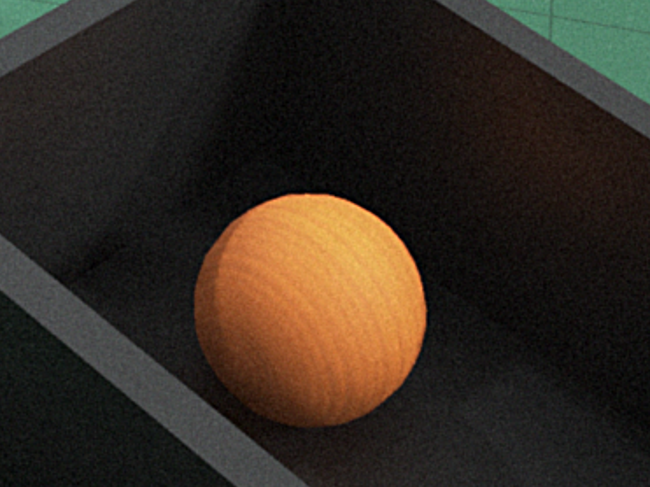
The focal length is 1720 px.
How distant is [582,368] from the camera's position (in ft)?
2.001

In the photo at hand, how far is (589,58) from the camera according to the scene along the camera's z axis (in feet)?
2.443

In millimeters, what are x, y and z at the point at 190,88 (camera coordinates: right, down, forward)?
(-47, -54, 605)

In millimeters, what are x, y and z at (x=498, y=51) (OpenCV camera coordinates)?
(56, -62, 559)

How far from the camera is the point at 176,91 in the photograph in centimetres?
59.9

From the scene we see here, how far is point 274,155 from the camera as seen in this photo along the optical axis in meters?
0.671

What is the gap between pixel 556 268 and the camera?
23.33 inches

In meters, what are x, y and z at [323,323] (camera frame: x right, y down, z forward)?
(-0.001, 0.025, 0.534)

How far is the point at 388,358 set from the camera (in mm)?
546

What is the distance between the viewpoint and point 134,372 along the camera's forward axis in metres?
0.447

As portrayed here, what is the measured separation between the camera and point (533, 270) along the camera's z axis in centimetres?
60.1

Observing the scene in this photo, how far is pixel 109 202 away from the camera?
1.991ft
